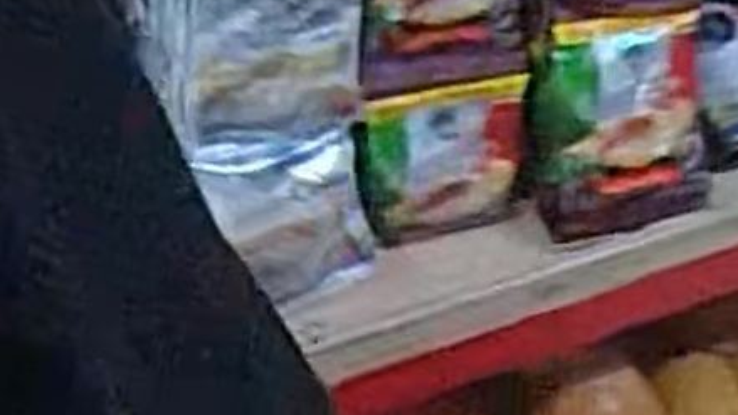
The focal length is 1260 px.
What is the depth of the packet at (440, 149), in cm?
67.6
